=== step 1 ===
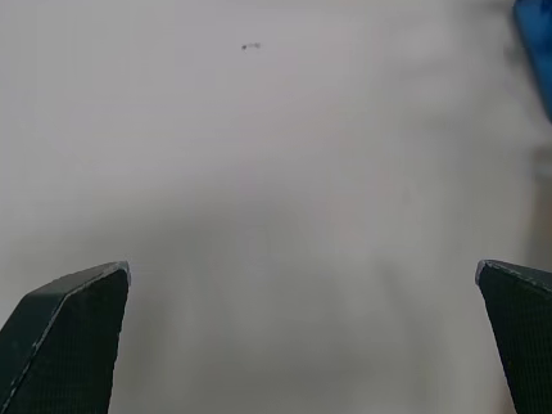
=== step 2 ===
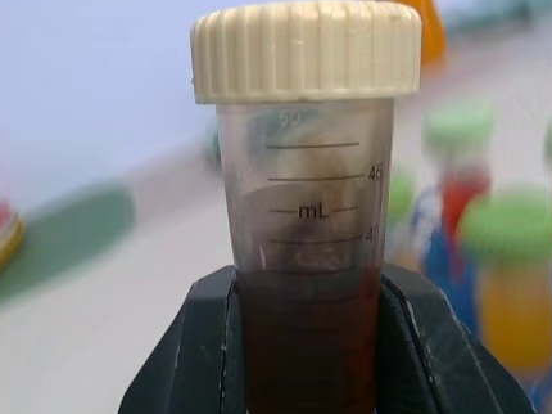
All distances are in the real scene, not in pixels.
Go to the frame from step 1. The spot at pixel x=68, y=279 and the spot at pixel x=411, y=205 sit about 12.8 centimeters from each other.
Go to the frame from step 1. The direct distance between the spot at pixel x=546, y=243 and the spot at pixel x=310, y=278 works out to 8.0 centimeters.
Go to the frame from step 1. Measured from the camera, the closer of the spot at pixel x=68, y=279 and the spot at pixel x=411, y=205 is the spot at pixel x=68, y=279.
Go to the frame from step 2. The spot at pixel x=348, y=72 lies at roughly 6.7 centimeters from the camera.
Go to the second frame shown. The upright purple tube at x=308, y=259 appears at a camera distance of 7.6 centimeters.
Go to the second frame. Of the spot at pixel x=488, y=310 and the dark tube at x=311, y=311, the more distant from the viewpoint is the spot at pixel x=488, y=310.
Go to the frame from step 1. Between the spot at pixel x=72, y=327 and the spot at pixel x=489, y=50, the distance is 21.6 centimeters.
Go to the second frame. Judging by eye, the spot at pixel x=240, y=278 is 8.3 centimeters from the camera.
